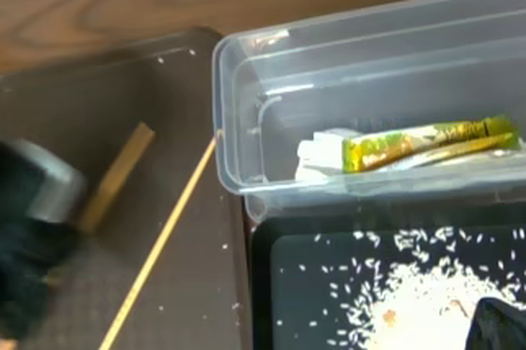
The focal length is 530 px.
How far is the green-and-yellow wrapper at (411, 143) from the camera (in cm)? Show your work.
True size ~ 12.9 cm
Opposite edges: (344, 157), (512, 123)
Apparent size = sqrt((512 - 344)**2 + (157 - 123)**2) = 171 px
Depth = focal length * true size / apparent size = 530 * 12.9 / 171 = 40.0 cm
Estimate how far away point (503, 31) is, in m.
0.428
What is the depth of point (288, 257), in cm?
45.6
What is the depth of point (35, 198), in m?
0.343
